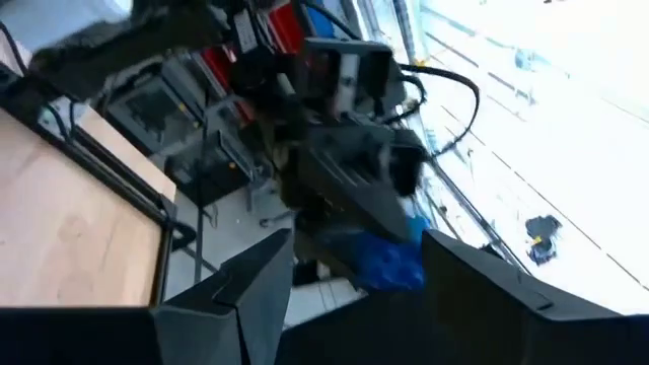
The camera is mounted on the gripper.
Seen from the camera, which is farther off, the spot at pixel (x=615, y=279) or the spot at pixel (x=592, y=33)?
Answer:
The spot at pixel (x=615, y=279).
Of the two, the spot at pixel (x=347, y=245) and the spot at pixel (x=172, y=210), which is closest to the camera?
Answer:
The spot at pixel (x=347, y=245).
Is the distance from the camera to the spot at pixel (x=129, y=174) smaller than the distance from the camera to the spot at pixel (x=134, y=82)? Yes or no?
Answer:
Yes.
